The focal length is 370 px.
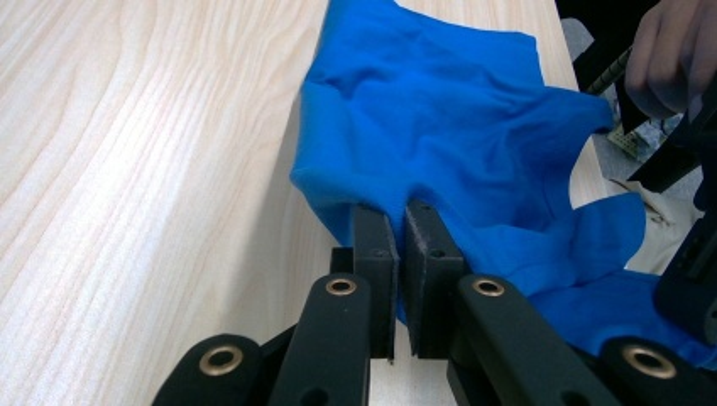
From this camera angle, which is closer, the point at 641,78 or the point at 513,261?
the point at 641,78

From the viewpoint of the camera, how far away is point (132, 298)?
6.95 inches

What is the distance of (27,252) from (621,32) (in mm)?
1518

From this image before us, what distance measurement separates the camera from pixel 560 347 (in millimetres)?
55

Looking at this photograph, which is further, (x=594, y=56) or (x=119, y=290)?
(x=594, y=56)

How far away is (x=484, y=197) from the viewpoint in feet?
0.81

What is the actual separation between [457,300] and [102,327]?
0.17 m

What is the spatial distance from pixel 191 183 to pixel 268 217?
0.156 feet

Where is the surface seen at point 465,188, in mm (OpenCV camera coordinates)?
(72, -10, 248)

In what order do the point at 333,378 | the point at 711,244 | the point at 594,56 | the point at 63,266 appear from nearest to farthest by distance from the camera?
the point at 333,378, the point at 711,244, the point at 63,266, the point at 594,56

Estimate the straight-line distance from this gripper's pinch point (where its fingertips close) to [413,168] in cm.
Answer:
13.7

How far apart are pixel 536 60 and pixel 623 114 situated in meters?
1.11

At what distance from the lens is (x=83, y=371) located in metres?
0.16

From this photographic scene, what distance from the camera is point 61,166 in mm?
198

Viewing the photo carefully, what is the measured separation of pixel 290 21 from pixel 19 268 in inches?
9.17

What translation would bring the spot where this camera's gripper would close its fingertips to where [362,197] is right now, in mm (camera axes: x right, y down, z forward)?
(-8, -9, 5)

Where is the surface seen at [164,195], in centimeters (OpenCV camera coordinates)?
(-10.7, -0.4, 20.2)

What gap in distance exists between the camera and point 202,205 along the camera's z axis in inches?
8.03

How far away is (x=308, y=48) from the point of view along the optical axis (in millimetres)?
276

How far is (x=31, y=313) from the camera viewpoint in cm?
16.5

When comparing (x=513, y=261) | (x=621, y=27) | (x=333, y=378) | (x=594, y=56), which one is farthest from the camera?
(x=594, y=56)

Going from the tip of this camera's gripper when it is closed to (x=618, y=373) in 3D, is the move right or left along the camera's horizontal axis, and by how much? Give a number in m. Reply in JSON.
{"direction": "right", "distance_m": 0.028}

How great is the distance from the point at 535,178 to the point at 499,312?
22.3cm

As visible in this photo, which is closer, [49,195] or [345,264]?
[345,264]

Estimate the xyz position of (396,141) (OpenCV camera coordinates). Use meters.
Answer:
(0.026, -0.042, 0.250)

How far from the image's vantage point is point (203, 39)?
0.26m

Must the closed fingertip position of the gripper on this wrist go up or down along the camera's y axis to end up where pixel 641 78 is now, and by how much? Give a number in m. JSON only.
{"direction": "up", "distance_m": 0.070}
